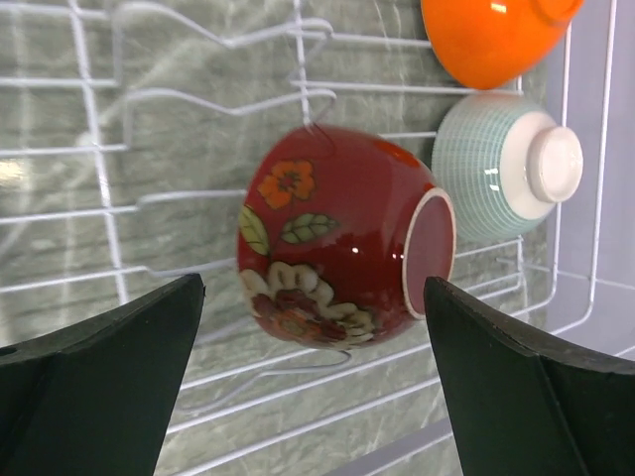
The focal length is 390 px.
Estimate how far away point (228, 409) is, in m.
0.258
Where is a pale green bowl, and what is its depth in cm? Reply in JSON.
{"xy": [486, 169], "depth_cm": 25.1}
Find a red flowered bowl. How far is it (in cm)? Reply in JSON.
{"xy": [337, 238], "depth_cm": 15.0}
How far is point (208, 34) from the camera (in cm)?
21.8
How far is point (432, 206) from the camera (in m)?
0.168
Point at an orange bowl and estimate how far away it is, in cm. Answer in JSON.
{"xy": [486, 40], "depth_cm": 24.3}
